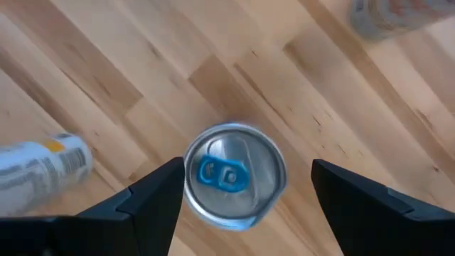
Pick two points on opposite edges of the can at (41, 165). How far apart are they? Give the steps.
True span ≈ 5.0 cm
Endpoints: (36, 142), (49, 198)
Span in the image = √((49 - 36)² + (198 - 142)²) = 57 px
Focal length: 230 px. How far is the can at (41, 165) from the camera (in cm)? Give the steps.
Distance from the camera = focal length × true span / span in the image = 230 × 5.0 / 57 = 20.2 cm
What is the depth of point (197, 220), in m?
0.253
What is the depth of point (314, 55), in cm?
22.7
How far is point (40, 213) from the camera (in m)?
0.251
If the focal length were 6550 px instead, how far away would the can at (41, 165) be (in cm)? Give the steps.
Distance from the camera = focal length × true span / span in the image = 6550 × 5.0 / 57 = 574.6 cm
